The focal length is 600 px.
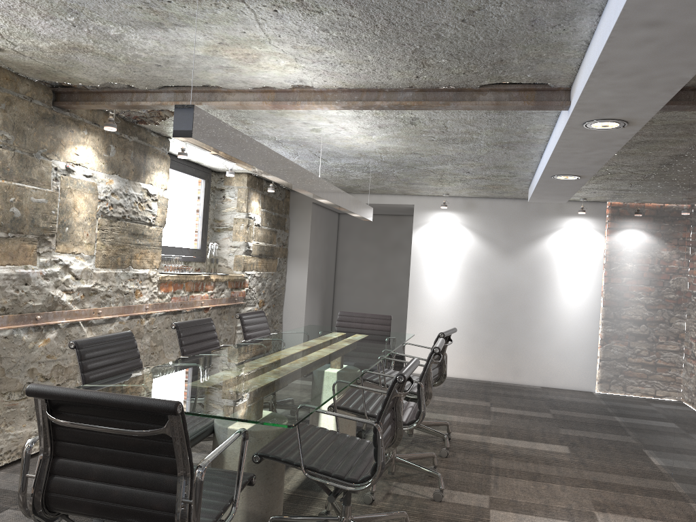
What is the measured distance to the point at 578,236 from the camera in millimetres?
6864

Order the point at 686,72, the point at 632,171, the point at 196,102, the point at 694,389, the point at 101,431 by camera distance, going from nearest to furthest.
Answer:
1. the point at 101,431
2. the point at 686,72
3. the point at 196,102
4. the point at 694,389
5. the point at 632,171

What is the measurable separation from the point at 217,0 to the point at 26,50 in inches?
49.7

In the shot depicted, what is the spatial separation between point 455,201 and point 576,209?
137cm

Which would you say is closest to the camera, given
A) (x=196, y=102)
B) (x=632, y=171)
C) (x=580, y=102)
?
(x=580, y=102)

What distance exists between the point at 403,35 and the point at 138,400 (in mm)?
1660

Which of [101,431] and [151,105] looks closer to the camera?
[101,431]

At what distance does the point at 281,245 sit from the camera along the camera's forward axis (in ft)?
24.3

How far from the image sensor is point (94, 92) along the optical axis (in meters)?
3.50

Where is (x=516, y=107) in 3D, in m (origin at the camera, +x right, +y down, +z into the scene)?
(0.83, -0.75, 2.96)

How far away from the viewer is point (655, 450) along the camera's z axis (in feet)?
14.1

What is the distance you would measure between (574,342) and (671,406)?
2.88m

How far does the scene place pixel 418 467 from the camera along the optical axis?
3.34 m

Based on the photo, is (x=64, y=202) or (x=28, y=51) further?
(x=64, y=202)

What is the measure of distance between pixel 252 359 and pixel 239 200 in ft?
11.3

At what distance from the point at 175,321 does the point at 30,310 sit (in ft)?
5.40

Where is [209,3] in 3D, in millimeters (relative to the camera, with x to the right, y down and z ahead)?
(-502, -936, 2188)

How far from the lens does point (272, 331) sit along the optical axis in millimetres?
7289

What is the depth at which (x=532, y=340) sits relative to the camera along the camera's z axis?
6.95 metres

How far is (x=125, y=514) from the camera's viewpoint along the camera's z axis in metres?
1.73

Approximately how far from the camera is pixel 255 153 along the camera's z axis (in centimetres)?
257

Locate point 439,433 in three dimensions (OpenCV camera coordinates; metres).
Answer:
(0.62, 1.17, 4.08)

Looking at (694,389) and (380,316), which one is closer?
(694,389)
